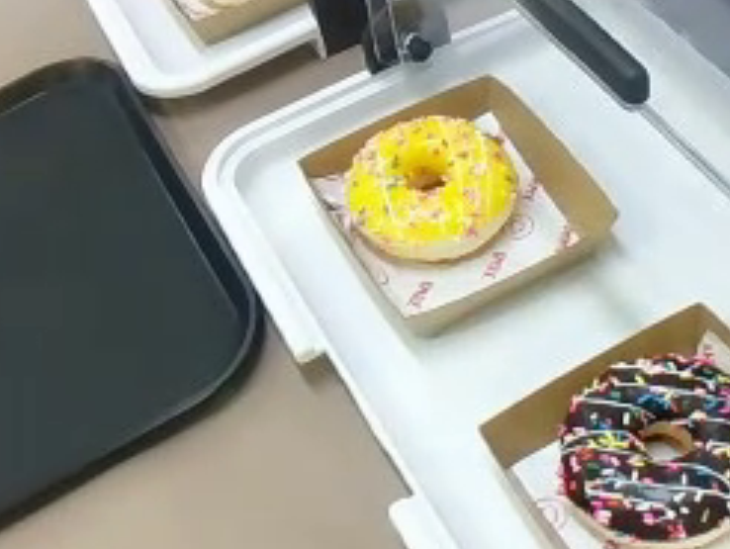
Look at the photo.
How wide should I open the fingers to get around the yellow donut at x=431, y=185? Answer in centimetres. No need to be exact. 9 centimetres
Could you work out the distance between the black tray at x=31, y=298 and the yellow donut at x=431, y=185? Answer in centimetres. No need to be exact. 25 centimetres
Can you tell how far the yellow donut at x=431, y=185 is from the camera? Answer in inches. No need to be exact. 24 inches
